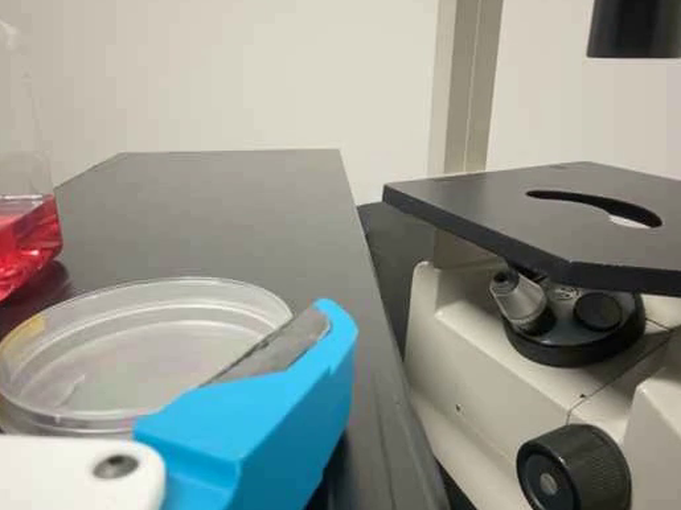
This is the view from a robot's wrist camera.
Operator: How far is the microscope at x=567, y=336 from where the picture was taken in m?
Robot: 0.318 meters
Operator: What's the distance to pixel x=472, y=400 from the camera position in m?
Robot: 0.369 meters
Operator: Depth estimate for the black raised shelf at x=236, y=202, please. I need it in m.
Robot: 0.434 meters
